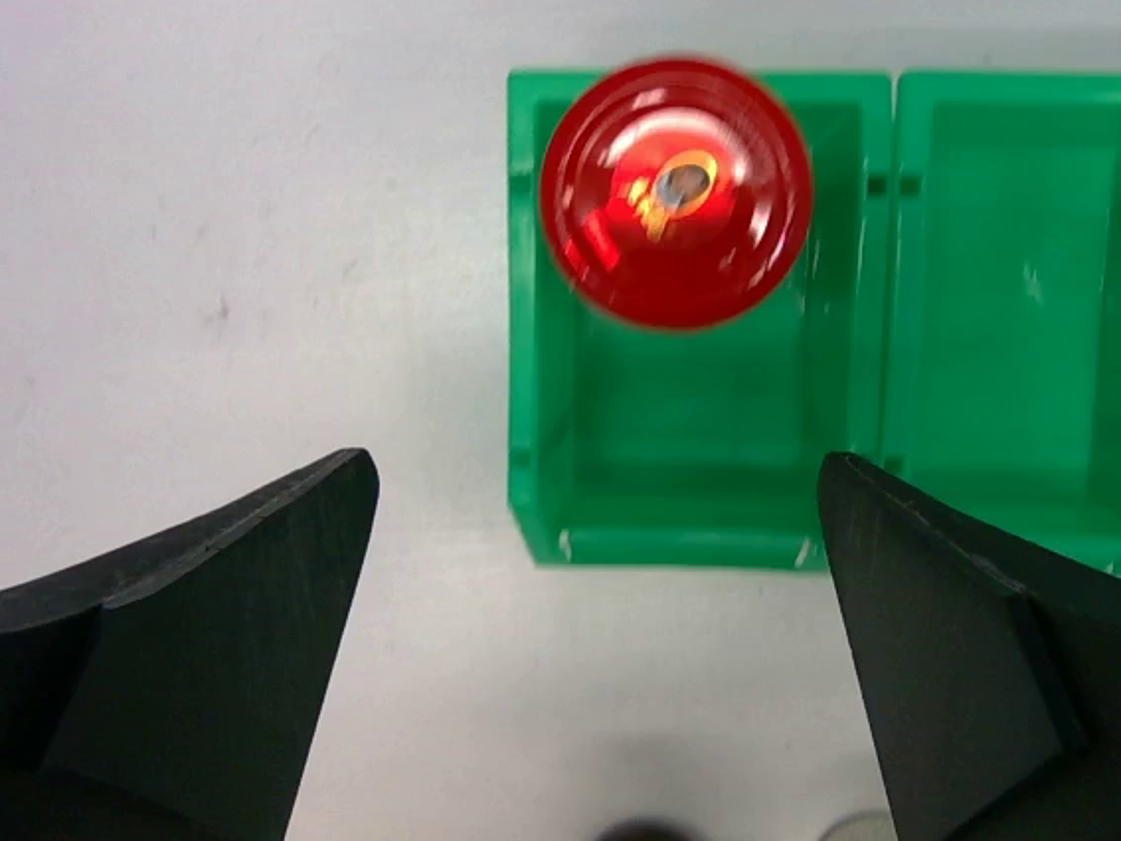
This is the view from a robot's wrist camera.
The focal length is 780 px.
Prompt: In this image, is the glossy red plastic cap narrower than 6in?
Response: yep

